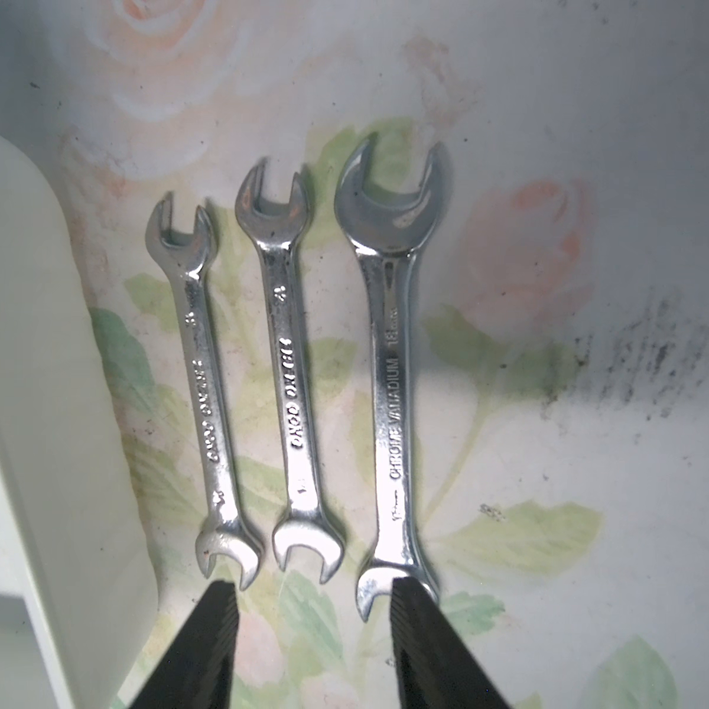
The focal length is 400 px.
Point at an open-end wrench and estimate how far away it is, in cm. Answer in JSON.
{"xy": [386, 227], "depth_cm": 13.7}
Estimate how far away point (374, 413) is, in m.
0.151
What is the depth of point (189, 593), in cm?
18.9
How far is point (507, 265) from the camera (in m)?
0.132
